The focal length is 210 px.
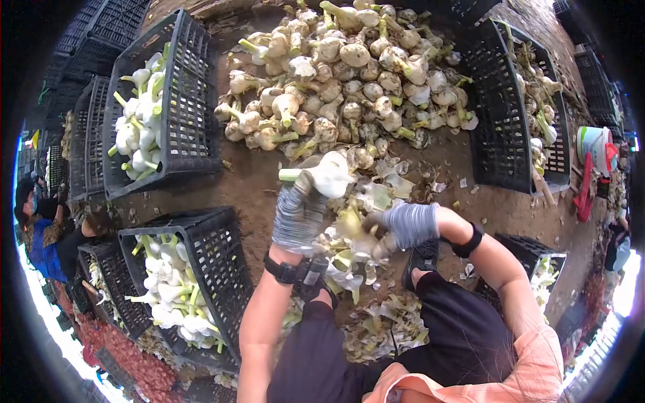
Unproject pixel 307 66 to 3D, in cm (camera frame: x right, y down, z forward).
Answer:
(-4.2, -26.8, 33.4)

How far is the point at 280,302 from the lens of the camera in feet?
1.023

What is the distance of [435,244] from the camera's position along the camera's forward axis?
487 mm

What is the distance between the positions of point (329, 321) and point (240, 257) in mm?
321

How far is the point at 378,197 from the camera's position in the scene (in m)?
0.465

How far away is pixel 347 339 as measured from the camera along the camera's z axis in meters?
0.577

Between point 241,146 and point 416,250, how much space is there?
0.533m

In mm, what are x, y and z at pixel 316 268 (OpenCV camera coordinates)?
(-23, 107, 335)

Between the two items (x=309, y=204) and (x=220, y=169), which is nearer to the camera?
(x=309, y=204)

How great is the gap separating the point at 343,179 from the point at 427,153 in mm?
350

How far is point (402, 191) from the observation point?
0.505 metres

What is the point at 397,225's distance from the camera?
30.3 cm

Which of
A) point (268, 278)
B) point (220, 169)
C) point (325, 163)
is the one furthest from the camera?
point (220, 169)

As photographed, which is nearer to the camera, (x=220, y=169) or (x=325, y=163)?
(x=325, y=163)

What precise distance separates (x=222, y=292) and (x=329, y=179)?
0.383m

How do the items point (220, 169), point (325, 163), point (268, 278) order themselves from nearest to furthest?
point (325, 163), point (268, 278), point (220, 169)

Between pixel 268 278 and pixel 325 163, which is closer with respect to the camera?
pixel 325 163

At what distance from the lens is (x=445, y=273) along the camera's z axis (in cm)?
57.5

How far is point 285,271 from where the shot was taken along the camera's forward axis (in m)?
0.306

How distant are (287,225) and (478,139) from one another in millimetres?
549

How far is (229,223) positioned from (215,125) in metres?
0.274

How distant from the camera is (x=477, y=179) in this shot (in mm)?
498

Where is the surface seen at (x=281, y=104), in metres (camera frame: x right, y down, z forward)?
(-0.097, -0.203, 0.373)
